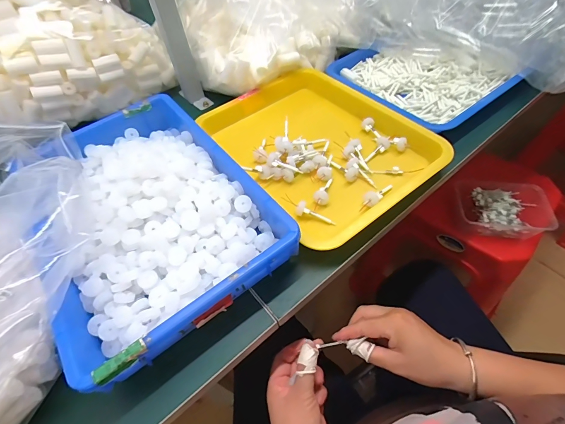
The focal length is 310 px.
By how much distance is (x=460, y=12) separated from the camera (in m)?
0.53

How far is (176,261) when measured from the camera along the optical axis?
1.128 ft

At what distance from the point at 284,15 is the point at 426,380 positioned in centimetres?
57.0

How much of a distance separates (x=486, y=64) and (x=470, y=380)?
50.7 cm

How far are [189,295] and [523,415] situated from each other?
303 millimetres

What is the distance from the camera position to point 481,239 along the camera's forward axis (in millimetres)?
638

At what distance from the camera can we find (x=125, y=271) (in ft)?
1.14

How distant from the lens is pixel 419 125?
45.9 cm

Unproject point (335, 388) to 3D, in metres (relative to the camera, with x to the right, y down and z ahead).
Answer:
(0.087, 0.294, 0.517)

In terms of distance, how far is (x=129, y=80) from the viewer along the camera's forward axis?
21.44 inches

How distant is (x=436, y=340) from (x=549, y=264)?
104.5 cm

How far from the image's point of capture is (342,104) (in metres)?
0.54

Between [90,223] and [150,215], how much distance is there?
0.07 meters

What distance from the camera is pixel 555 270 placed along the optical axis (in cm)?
105.2

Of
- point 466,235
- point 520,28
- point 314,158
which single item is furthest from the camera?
point 466,235

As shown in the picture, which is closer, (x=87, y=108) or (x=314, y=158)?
(x=314, y=158)

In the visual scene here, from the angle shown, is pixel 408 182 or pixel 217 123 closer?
pixel 408 182

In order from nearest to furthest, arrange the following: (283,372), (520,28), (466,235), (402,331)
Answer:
1. (402,331)
2. (283,372)
3. (520,28)
4. (466,235)

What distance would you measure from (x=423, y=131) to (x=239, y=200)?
0.29m

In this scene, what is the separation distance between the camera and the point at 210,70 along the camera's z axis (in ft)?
1.72

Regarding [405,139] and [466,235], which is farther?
[466,235]

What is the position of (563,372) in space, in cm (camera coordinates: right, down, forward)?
(30.6, 17.4, 33.8)

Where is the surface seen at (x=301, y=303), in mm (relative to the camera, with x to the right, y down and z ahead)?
(22, 103, 351)
